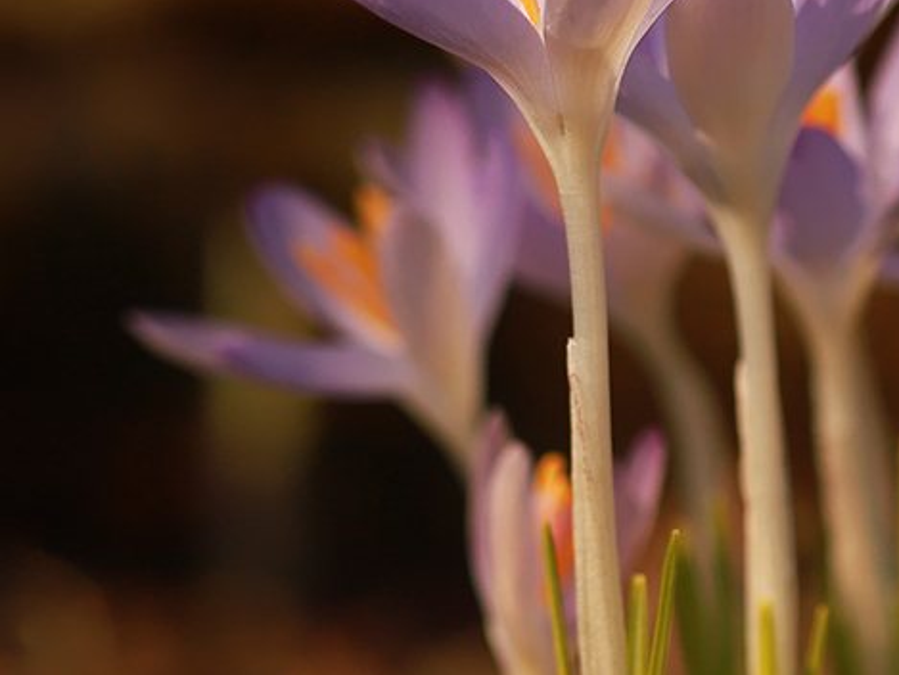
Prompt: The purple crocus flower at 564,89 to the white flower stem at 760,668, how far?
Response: about 5.0 cm

